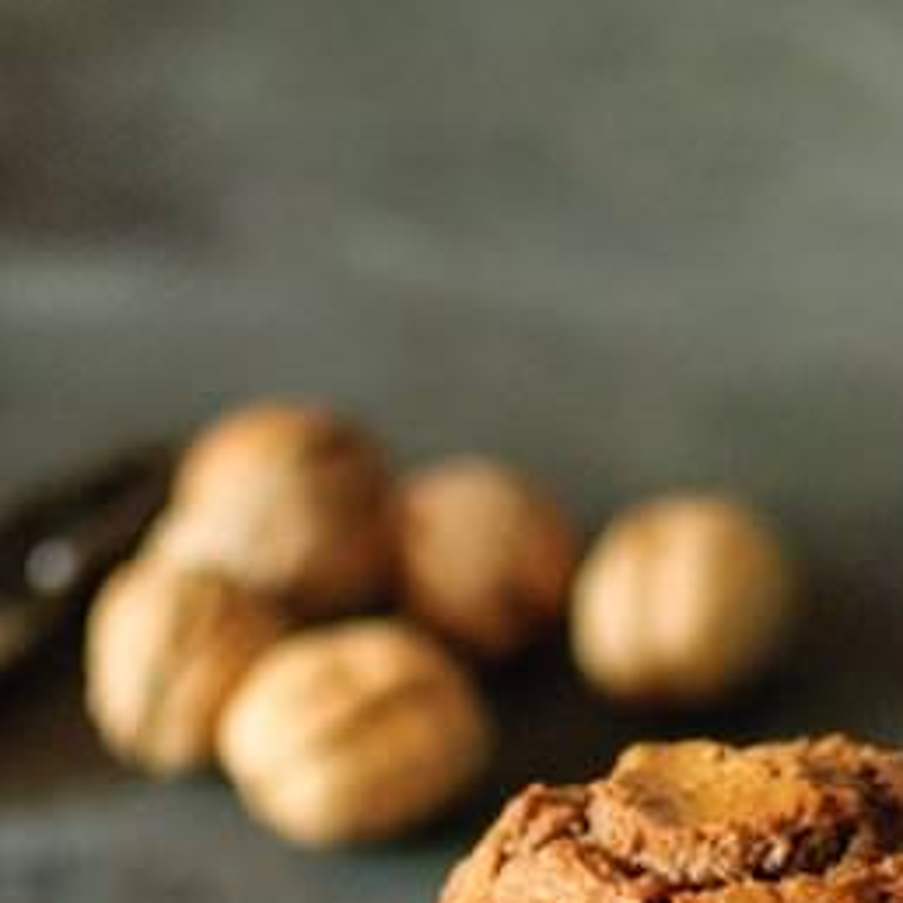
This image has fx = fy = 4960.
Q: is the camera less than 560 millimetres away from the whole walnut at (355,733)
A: No
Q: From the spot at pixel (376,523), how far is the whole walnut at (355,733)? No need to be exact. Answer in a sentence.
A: The segment joining the spot at pixel (376,523) and the whole walnut at (355,733) has a length of 85 millimetres.
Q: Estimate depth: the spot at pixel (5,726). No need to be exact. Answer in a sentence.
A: The picture puts the spot at pixel (5,726) at a depth of 835 millimetres.
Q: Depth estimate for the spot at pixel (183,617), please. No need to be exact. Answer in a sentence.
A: The depth of the spot at pixel (183,617) is 802 millimetres.
